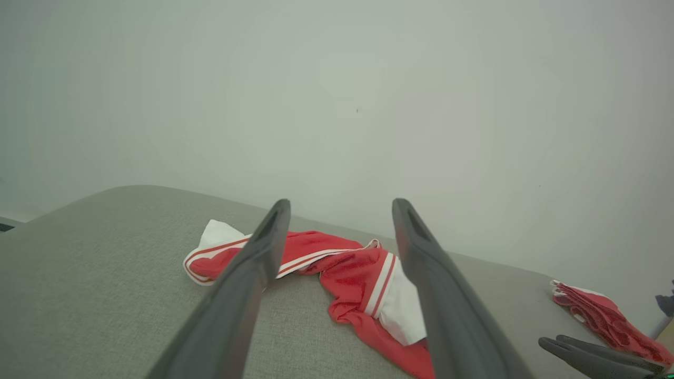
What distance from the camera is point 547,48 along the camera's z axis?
0.614 m

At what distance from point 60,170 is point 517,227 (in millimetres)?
1309

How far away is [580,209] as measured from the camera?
2.462 feet

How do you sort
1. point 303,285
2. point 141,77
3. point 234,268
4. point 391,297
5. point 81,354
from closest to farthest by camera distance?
point 234,268 < point 81,354 < point 391,297 < point 303,285 < point 141,77

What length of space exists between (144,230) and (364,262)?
12.30 inches

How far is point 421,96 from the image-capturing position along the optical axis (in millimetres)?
633

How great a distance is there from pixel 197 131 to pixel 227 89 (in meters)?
0.130

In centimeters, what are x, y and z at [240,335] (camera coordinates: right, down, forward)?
(-2.4, 3.4, 6.2)

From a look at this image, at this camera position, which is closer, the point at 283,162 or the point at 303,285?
the point at 303,285

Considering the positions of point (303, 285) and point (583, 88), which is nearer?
point (303, 285)

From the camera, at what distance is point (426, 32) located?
592 millimetres

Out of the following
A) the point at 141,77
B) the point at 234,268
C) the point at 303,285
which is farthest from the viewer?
the point at 141,77

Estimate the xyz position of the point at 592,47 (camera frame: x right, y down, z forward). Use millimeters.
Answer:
(660, -393, 617)

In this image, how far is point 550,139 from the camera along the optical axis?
68.3 cm

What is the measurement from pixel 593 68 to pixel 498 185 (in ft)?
1.263

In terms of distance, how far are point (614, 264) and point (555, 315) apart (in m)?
0.680

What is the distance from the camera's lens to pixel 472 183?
0.708 m

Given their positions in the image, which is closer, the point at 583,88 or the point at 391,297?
the point at 391,297

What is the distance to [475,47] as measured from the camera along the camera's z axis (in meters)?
0.606

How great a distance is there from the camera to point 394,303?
0.283 metres

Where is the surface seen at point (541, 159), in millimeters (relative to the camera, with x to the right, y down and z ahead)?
(572, -112, 698)

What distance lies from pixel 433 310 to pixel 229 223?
0.415 meters

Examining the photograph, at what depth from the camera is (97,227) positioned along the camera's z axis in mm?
337
